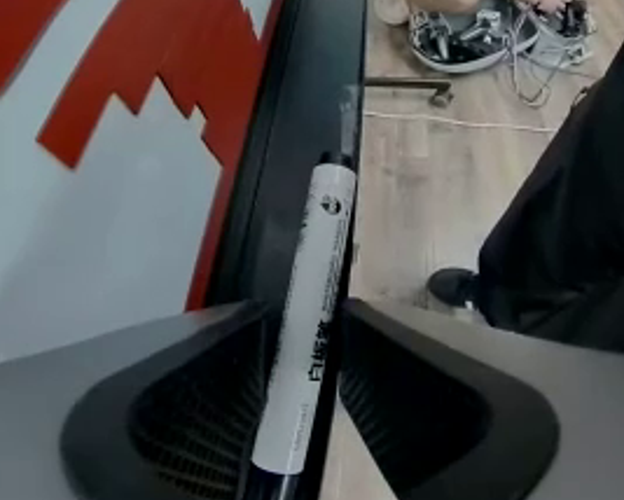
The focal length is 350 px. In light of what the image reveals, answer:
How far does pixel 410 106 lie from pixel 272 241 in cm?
91.5

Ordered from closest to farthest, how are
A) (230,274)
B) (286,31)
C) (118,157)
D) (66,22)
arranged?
(66,22) < (118,157) < (230,274) < (286,31)

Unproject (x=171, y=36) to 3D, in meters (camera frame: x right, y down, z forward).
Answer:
(-0.038, -0.055, 0.078)

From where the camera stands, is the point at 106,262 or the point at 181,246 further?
the point at 181,246

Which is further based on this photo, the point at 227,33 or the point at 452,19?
the point at 452,19

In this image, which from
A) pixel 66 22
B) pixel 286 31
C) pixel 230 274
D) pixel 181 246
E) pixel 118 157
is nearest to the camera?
pixel 66 22

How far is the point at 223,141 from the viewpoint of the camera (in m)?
0.122

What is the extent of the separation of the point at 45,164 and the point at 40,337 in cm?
4.2

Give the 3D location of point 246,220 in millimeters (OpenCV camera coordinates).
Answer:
(-27, -11, 146)

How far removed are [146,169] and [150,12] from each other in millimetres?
40

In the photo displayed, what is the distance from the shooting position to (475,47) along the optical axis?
2.687 ft

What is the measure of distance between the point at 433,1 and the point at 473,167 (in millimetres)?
474

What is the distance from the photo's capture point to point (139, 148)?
78 millimetres

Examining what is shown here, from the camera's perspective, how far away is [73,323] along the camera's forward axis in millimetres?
80

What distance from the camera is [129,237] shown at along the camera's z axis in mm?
82

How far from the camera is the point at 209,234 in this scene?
12.3 centimetres

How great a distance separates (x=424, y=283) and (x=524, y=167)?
40.6 centimetres

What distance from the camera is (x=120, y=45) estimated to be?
6.2cm

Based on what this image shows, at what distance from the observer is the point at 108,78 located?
2.45 inches

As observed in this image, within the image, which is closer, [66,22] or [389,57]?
[66,22]

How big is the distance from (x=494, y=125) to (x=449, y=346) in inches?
38.80

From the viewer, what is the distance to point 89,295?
73 mm

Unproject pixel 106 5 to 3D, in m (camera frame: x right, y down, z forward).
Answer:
(-0.044, -0.047, 0.054)
